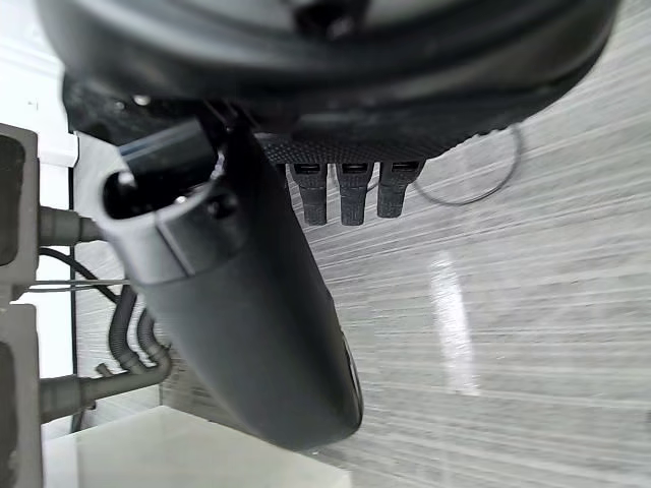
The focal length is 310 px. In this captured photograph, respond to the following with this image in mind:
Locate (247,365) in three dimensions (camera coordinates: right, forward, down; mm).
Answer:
(-17, 63, 24)

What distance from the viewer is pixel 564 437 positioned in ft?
1.597

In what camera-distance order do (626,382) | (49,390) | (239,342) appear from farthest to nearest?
(49,390)
(626,382)
(239,342)

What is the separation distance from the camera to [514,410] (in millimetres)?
537

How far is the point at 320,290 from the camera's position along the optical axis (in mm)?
75

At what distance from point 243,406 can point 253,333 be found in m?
0.021

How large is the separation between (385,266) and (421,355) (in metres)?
0.207

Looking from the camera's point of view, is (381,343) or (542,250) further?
(381,343)

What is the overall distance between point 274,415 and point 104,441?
135.5cm

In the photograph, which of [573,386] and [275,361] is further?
[573,386]

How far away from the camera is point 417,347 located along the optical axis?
66.3 cm

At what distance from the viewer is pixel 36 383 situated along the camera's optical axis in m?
0.466

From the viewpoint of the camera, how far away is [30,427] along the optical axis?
447mm

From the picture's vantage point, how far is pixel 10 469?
1.365 feet

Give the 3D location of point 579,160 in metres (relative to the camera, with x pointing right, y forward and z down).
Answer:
(0.390, 0.476, -0.138)

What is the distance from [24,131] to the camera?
51.1 centimetres

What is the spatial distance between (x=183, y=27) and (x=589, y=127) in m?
0.621

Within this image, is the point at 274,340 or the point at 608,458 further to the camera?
the point at 608,458

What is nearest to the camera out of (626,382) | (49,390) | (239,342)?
(239,342)

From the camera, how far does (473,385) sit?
58.4cm

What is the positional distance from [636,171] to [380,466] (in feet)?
2.477

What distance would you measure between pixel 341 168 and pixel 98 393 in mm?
770

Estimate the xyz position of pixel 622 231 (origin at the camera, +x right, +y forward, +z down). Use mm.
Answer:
(429, 444, -25)
